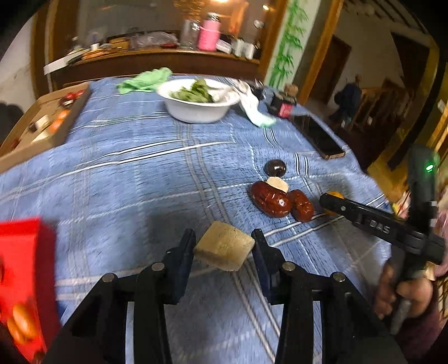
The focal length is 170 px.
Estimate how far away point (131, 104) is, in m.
0.306
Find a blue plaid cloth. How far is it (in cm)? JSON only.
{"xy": [134, 176], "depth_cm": 18.7}
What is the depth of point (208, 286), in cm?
13.2
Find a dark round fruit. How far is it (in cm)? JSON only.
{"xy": [276, 167], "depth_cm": 22.7}
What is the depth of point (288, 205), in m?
0.176
